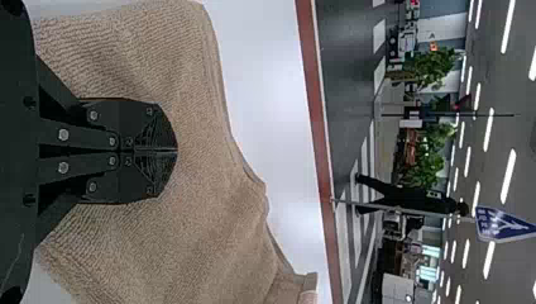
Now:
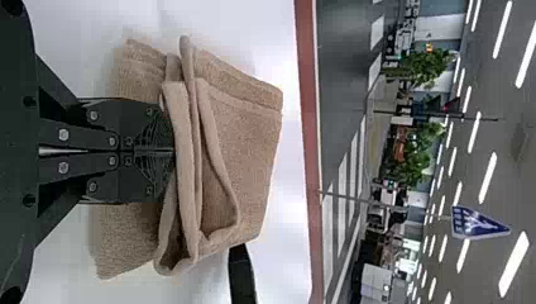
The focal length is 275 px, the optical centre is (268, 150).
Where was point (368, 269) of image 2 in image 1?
[388, 279]
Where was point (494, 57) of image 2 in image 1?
[503, 52]
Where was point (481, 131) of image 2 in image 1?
[495, 127]
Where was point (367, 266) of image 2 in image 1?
[386, 276]
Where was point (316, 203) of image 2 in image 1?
[330, 211]
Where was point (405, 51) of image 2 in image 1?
[409, 53]
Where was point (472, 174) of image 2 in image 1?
[490, 173]
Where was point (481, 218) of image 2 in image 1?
[508, 218]
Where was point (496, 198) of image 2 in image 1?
[519, 196]
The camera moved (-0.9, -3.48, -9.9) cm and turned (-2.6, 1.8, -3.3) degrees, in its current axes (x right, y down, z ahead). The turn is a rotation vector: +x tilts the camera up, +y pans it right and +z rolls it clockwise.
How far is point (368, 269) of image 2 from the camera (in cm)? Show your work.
In image 1: (388, 279)
Lens distortion: small
With the camera's turn undone = (388, 279) rotated by (2.6, -1.8, 3.3) degrees = (369, 269)
Parallax in x = 369 - 368 = 1 px, too small to triangulate
Depth ≈ 811.7 cm
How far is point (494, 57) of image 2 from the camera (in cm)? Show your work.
In image 1: (503, 52)
Lens distortion: small
With the camera's turn undone = (503, 52) rotated by (2.6, -1.8, 3.3) degrees = (498, 54)
Parallax in x = 498 - 494 = 4 px, too small to triangulate
Depth ≈ 702.6 cm
